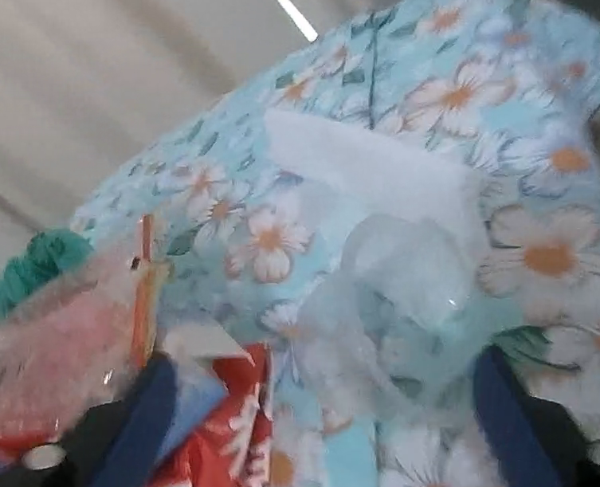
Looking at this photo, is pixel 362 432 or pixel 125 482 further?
pixel 362 432

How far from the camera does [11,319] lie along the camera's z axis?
0.257 meters

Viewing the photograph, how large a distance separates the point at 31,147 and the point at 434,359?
1357mm

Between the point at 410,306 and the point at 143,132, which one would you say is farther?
the point at 143,132

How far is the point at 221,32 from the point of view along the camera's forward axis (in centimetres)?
109.6

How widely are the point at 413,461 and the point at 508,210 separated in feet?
0.416

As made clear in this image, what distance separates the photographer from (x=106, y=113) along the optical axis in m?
1.216

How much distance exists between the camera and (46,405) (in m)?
0.190

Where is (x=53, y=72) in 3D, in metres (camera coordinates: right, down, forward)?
(-0.634, -0.434, 1.096)

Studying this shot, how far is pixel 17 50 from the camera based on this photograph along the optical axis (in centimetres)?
102.8

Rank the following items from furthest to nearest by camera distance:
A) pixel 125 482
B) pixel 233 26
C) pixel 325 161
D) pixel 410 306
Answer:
pixel 233 26 → pixel 325 161 → pixel 410 306 → pixel 125 482

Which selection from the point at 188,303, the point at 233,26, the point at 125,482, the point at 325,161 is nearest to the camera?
the point at 125,482

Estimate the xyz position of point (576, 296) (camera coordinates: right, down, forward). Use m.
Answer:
(0.115, 0.022, 0.182)

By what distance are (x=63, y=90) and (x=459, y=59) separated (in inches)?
44.68

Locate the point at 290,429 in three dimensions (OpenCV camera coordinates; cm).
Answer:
(-0.5, 8.9, 22.6)

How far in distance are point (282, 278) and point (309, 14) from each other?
982mm

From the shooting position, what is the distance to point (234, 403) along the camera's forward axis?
0.236 meters

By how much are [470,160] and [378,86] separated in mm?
122

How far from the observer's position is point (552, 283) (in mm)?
191

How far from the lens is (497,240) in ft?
0.722

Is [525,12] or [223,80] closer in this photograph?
[525,12]

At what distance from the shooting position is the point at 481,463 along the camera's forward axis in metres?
0.169

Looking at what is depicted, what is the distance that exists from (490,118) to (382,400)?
0.171 m
